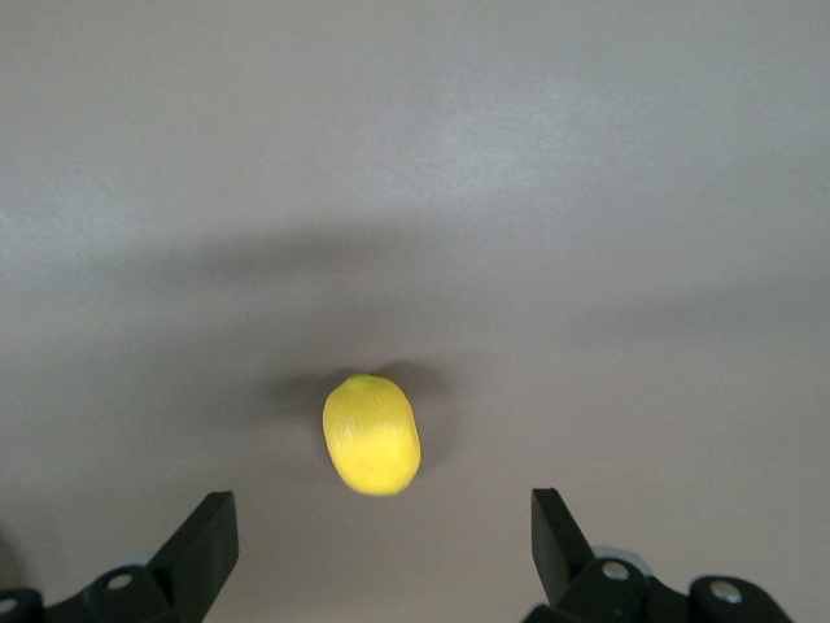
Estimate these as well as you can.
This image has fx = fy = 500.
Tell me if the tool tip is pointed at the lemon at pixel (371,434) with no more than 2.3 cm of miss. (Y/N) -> N
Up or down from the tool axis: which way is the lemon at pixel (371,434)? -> down
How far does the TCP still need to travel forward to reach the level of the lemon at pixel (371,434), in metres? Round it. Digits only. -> 0.14
